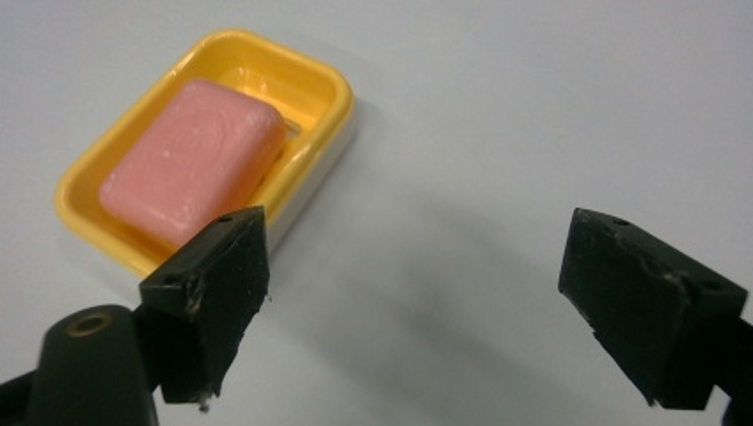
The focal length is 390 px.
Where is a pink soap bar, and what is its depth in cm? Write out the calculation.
Position in the image: (187, 176)
Edge pixels: (144, 229), (252, 97)
Span in pixels = √((252 − 144)² + (229 − 97)²) = 171 px
True span ≈ 7.5 cm
Distance from the camera = focal length × true span / span in pixels = 390 × 7.5 / 171 = 17.1 cm
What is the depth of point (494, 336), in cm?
17.7
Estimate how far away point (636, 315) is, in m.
0.074
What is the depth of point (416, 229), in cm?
19.8
